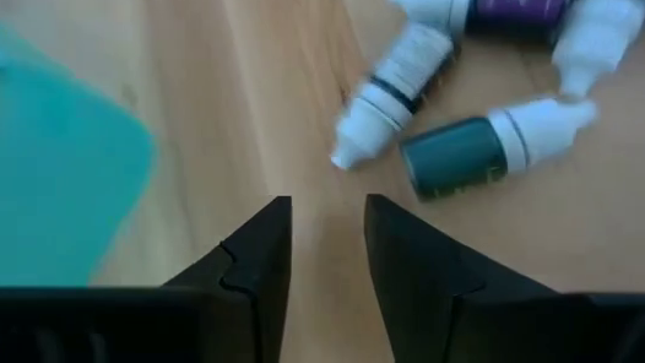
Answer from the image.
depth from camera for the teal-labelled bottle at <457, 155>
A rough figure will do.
10 centimeters
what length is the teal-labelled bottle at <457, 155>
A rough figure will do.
5 centimeters
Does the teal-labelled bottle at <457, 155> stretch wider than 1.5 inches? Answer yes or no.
no
